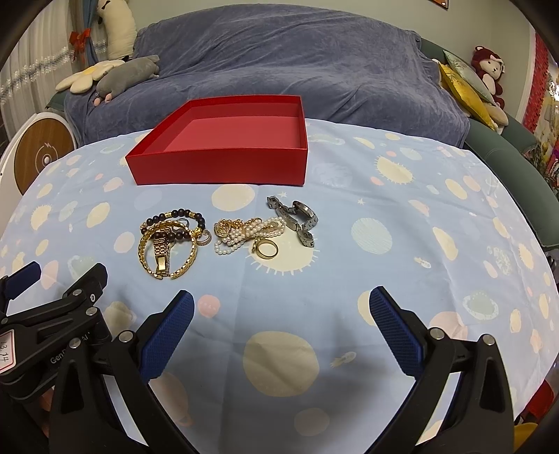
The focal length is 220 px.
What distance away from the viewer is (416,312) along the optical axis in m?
0.151

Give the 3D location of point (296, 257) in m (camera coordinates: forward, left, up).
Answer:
(0.192, -0.015, -0.027)

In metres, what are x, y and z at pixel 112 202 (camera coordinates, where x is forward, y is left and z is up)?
(0.235, 0.236, 0.035)

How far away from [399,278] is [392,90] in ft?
3.245

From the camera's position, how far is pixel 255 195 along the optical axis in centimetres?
24.7

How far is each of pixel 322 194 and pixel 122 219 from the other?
0.821 feet

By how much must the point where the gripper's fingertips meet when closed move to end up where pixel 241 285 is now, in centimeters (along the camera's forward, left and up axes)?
(4.3, 3.2, -1.2)

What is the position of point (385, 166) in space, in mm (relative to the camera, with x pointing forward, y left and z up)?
(296, -164, 94)

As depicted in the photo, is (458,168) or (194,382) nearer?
(194,382)

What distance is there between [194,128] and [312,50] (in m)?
0.994

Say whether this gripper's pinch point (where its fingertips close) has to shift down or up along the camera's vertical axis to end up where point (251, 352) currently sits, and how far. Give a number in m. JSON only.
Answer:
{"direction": "down", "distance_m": 0.054}

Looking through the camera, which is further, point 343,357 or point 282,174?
point 282,174

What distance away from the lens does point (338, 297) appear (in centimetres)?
16.6

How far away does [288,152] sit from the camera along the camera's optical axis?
221mm

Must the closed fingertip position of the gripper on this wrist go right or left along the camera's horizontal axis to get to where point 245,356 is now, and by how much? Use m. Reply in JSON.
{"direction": "left", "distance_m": 0.026}

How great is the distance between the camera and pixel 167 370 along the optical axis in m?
0.117

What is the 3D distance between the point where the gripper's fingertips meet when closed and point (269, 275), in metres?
0.051

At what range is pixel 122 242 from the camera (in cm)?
19.2

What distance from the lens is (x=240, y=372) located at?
124 mm

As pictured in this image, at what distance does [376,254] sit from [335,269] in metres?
0.047

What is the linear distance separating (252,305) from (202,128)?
1.180 ft

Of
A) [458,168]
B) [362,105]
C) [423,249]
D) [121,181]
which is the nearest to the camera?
[423,249]

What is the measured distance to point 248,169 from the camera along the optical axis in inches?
9.51

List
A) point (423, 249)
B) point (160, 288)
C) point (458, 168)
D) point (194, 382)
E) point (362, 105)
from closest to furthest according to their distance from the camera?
point (194, 382) < point (160, 288) < point (423, 249) < point (458, 168) < point (362, 105)

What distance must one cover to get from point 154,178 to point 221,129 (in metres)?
0.178

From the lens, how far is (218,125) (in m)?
0.380

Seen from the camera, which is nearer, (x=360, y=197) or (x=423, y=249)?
(x=423, y=249)
